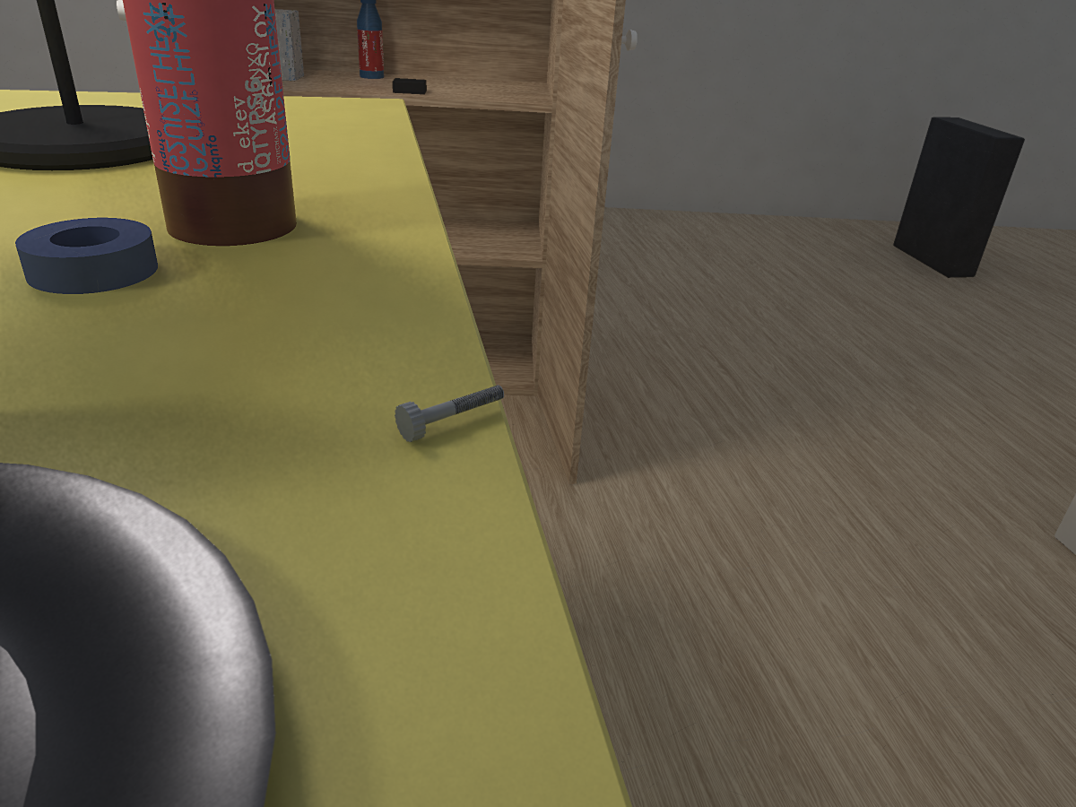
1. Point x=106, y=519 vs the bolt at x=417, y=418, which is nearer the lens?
point x=106, y=519
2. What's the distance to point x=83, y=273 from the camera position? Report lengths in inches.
15.1 in
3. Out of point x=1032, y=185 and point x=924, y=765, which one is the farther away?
point x=1032, y=185
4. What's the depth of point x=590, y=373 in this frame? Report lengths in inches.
74.2 in
